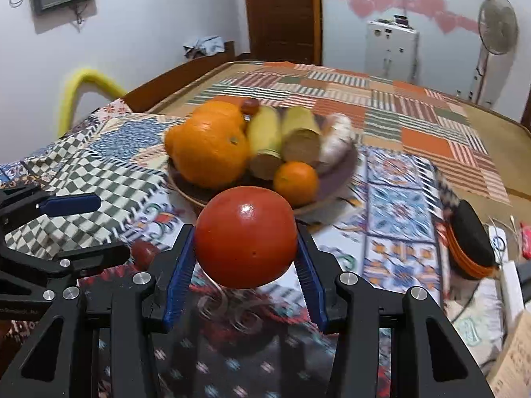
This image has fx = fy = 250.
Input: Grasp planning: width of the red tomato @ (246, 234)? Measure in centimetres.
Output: My estimate is 4.6 cm.
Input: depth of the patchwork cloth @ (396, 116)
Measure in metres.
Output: It's 0.723 m away.
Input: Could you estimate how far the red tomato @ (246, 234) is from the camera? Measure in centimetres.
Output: Somewhere near 9.7 cm.
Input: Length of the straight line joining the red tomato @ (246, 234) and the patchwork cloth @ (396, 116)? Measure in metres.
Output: Somewhere around 0.854 m.
